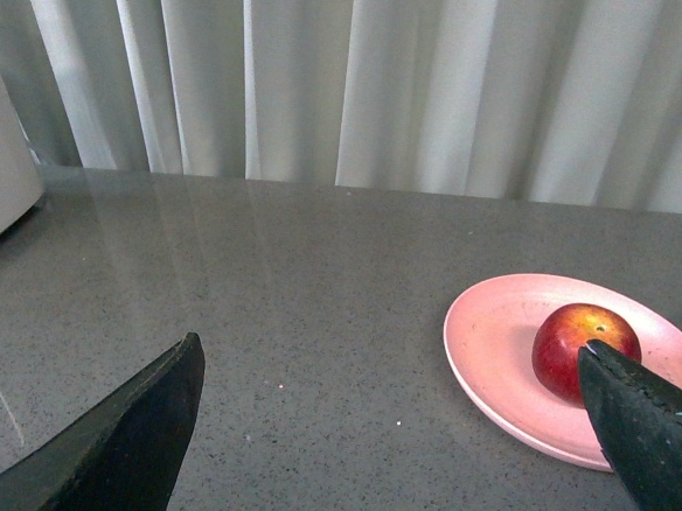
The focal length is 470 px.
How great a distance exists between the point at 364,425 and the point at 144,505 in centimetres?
31.1

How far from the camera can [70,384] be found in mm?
408

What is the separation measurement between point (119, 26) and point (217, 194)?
0.286m

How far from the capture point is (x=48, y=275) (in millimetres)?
552

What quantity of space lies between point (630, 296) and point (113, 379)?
53.7 centimetres

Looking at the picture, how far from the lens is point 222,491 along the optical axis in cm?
32.2

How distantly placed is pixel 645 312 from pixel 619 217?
0.276 meters

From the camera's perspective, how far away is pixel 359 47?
0.621 m

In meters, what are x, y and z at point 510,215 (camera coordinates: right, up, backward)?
(0.250, 0.059, -0.683)

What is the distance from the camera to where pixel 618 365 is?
8.7 cm

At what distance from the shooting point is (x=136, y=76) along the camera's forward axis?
0.698 meters

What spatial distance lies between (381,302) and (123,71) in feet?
1.875

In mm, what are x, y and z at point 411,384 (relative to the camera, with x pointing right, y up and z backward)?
(62, -112, -405)

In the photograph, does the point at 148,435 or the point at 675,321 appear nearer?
the point at 148,435

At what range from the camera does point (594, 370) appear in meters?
0.094

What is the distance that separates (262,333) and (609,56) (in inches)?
21.93

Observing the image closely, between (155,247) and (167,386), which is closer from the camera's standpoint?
(167,386)

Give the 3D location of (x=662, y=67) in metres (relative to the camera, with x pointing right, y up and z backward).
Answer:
(0.424, 0.249, -0.605)

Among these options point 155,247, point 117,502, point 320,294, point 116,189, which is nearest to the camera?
point 117,502

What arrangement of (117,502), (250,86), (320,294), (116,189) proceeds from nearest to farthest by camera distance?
1. (117,502)
2. (320,294)
3. (250,86)
4. (116,189)

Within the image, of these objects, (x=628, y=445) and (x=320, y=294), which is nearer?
(x=628, y=445)

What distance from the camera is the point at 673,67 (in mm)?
603

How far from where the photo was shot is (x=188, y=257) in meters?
0.587
